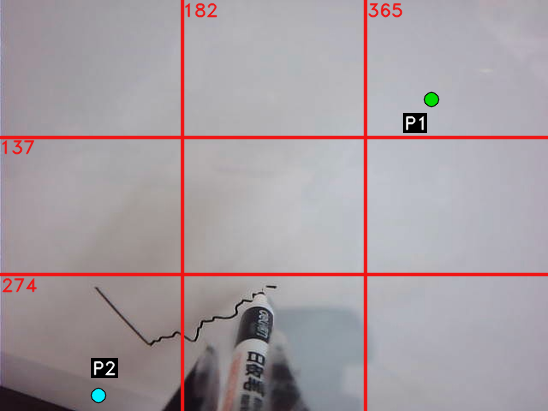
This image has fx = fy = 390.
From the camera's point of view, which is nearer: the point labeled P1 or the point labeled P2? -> point labeled P1
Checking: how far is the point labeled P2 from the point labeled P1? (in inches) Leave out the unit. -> 15.1
